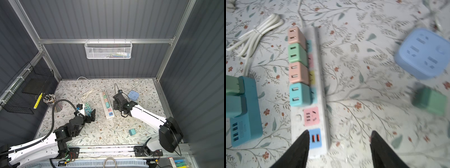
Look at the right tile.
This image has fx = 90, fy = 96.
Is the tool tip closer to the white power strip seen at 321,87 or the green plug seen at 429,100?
white power strip
